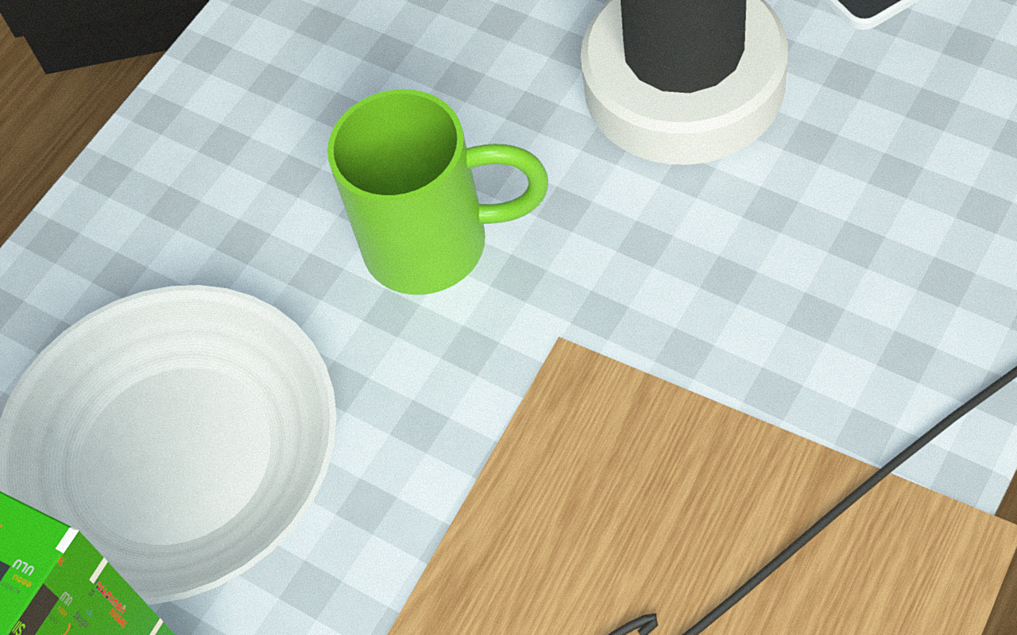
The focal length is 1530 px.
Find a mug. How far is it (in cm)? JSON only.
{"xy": [429, 217], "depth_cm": 72.5}
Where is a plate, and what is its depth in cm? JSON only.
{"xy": [173, 434], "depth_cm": 75.0}
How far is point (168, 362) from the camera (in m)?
0.769
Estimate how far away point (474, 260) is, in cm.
78.1
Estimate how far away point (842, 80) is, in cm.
81.9
